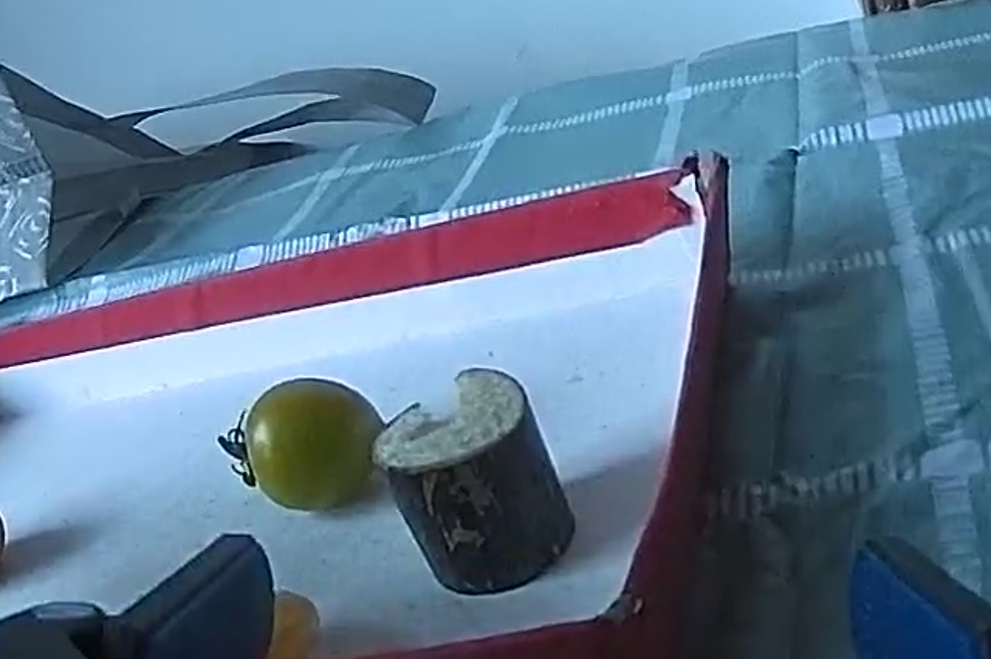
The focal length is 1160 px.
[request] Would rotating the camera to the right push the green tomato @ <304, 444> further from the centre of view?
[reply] yes
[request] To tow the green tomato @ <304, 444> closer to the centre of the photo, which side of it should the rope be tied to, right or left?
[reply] right
